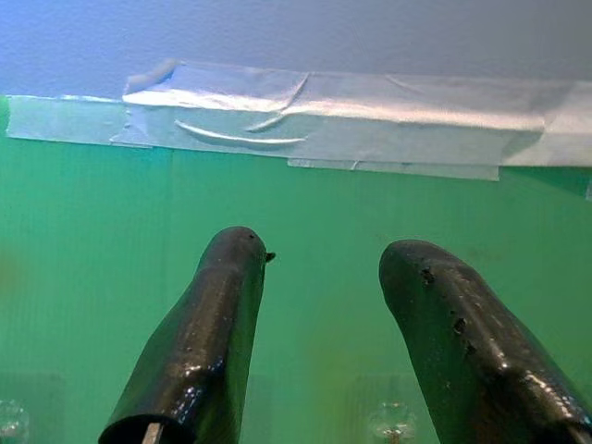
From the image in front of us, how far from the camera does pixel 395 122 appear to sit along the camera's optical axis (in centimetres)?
22.1

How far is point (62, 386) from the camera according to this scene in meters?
0.22

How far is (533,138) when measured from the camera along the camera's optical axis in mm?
223

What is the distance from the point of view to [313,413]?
21.8 cm

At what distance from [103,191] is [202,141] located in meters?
0.07

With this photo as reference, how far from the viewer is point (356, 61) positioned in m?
0.23

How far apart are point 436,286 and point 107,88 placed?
0.23m

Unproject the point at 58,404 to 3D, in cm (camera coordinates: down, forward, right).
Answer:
(10.9, 21.8, -13.8)

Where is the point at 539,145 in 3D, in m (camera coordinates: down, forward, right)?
(-0.043, 0.223, 0.147)

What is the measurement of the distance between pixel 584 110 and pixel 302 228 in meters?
0.18

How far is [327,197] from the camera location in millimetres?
221

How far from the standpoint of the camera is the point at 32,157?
0.22 metres

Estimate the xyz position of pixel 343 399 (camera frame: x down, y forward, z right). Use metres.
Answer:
(0.106, 0.218, 0.028)

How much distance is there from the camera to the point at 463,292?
0.07m

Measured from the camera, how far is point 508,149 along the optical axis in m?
0.22

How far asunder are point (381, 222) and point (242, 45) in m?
0.14

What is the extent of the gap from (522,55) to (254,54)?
0.532 ft

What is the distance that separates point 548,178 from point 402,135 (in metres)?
0.09
